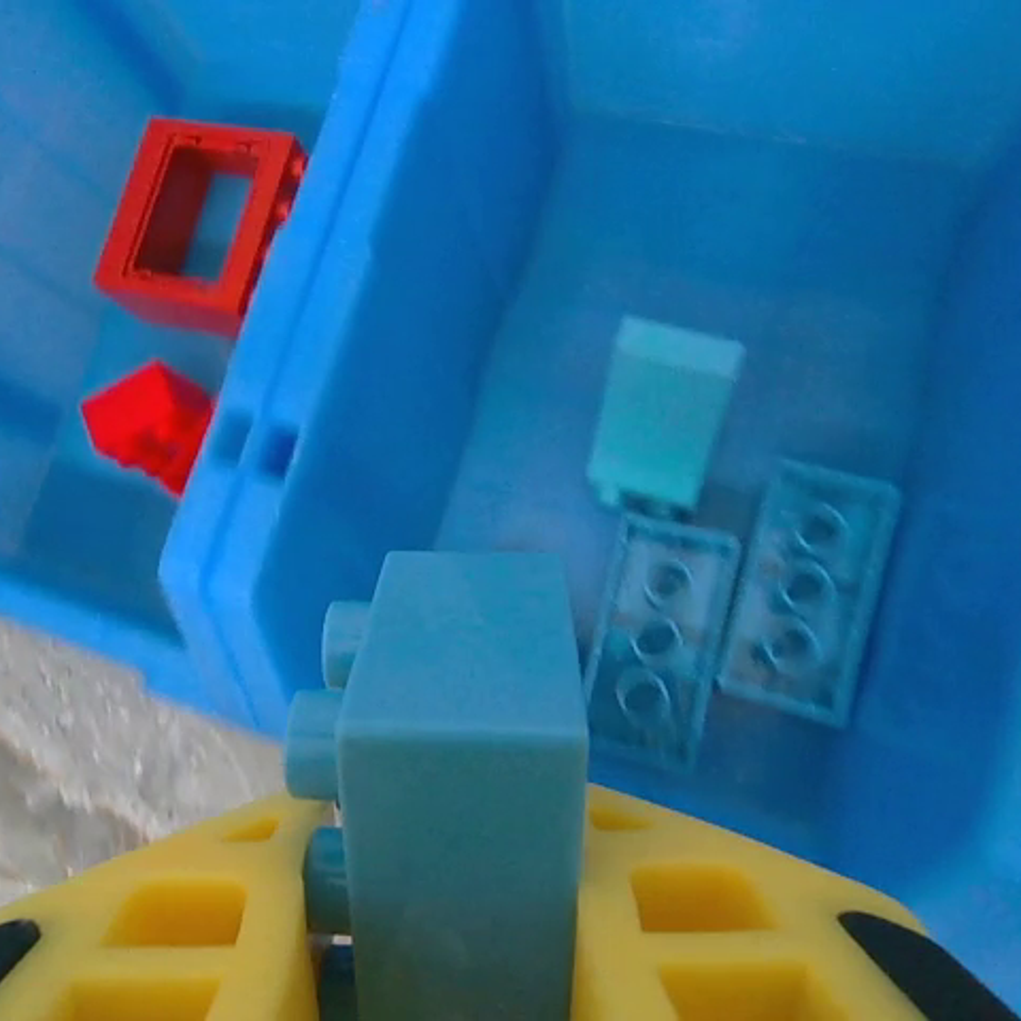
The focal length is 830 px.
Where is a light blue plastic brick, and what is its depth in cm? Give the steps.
Location: (822, 532)
Endpoints: (781, 708), (837, 472)
Span in the image = sqrt((837 - 781)**2 + (708 - 472)**2) = 243 px
True span ~ 6.6 cm
Distance = focal length * true span / span in the image = 830 * 6.6 / 243 = 22.5 cm
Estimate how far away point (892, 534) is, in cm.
21.8
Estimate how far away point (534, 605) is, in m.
0.077
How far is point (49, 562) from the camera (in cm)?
30.2
